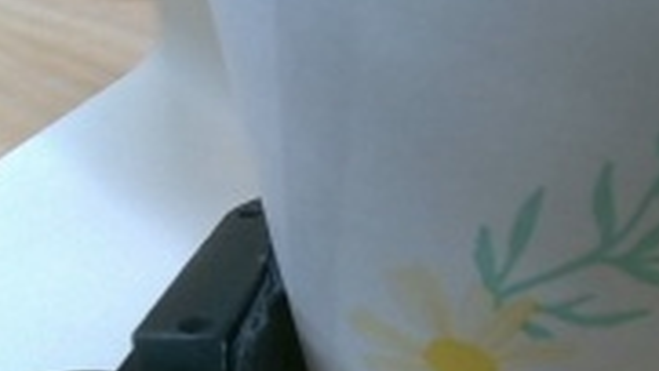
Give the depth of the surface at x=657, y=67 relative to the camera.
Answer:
Looks like 4.5 cm.
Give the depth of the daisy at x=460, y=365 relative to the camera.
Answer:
Looks like 6.5 cm.
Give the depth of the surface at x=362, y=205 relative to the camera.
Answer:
Looks like 5.9 cm.
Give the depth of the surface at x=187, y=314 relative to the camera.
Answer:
Looks like 7.5 cm.
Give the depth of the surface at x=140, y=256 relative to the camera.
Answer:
Looks like 20.3 cm.
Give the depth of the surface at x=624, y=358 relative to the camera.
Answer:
Looks like 6.0 cm.
